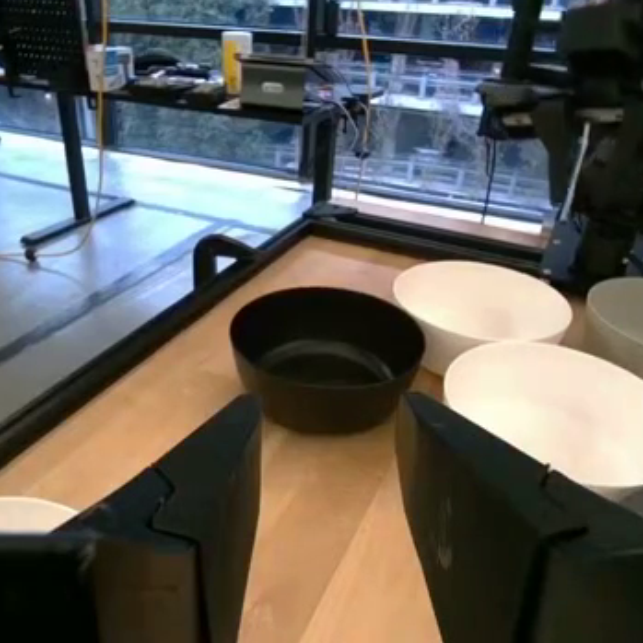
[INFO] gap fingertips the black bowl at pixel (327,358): 44.0 cm
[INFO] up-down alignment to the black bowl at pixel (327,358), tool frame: 16.5 cm down
